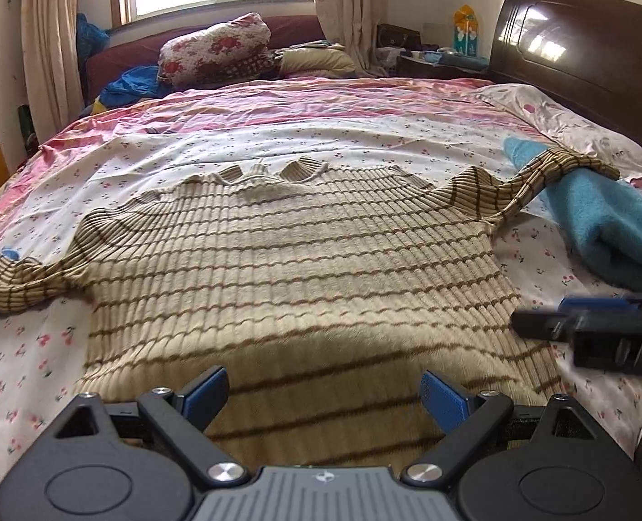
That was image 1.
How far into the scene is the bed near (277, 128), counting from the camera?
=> approximately 61.3 centimeters
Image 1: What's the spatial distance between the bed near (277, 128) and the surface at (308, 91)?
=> approximately 41.3 centimeters
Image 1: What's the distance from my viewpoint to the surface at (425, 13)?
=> approximately 182.6 centimeters
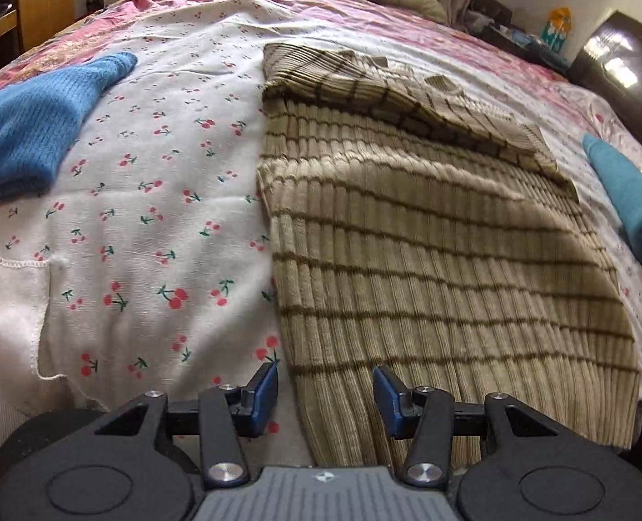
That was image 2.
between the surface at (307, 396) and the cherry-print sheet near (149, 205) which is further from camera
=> the cherry-print sheet near (149, 205)
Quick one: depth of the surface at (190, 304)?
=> approximately 17.5 centimeters
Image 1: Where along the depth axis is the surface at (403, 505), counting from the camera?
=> approximately 4.7 centimeters
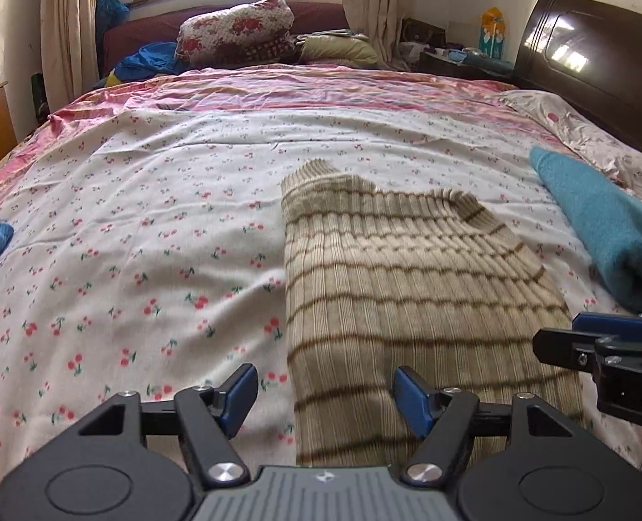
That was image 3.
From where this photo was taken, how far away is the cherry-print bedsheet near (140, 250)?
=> approximately 26.6 centimeters
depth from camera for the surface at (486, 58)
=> approximately 130.0 centimeters
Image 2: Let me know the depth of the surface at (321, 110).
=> approximately 28.6 centimeters
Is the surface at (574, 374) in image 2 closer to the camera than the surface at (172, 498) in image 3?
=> no
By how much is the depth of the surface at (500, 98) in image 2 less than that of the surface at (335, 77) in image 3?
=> 36.1 centimeters
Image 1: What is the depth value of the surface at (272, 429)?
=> approximately 17.7 centimeters
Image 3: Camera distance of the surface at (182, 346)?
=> approximately 20.9 centimeters
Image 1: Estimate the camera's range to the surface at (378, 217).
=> approximately 34.3 centimeters
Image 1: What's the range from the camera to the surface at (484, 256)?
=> approximately 29.0 centimeters
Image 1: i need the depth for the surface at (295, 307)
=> approximately 23.6 centimeters
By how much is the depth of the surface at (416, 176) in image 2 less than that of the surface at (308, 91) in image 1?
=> 70.2 centimeters
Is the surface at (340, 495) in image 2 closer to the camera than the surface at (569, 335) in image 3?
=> yes
